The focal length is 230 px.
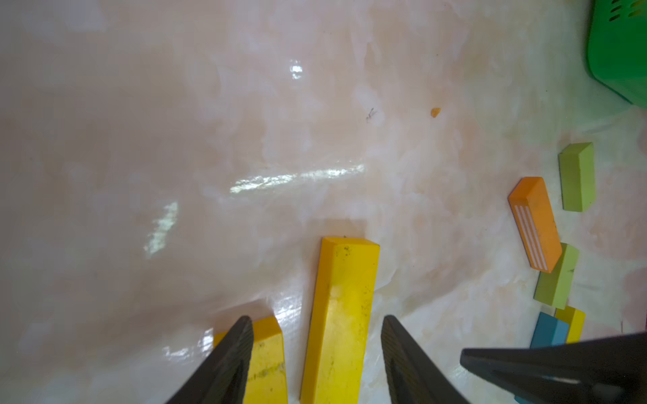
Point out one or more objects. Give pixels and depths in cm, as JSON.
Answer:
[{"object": "long flat yellow block", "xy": [340, 314], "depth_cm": 11.6}]

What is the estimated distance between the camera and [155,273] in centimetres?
9.4

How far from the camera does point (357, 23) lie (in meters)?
0.12

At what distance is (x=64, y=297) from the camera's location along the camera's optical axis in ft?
0.27

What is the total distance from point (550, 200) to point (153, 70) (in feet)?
1.09

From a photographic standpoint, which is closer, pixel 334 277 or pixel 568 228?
pixel 334 277

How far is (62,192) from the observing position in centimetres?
8.0

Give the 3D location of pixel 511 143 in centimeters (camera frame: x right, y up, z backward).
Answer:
(16.3, 4.3, -19.2)

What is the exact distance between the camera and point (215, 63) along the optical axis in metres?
0.10

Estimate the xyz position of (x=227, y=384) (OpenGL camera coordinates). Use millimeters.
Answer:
(-29, -54, -70)

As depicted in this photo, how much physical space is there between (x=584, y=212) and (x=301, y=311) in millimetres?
353

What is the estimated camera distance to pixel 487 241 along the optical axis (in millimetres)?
190

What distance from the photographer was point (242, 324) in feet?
0.28

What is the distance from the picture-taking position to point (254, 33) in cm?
10.1

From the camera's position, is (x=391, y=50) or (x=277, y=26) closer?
(x=277, y=26)

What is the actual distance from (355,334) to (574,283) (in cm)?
32.4

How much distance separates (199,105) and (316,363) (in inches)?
5.07

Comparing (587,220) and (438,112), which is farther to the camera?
(587,220)
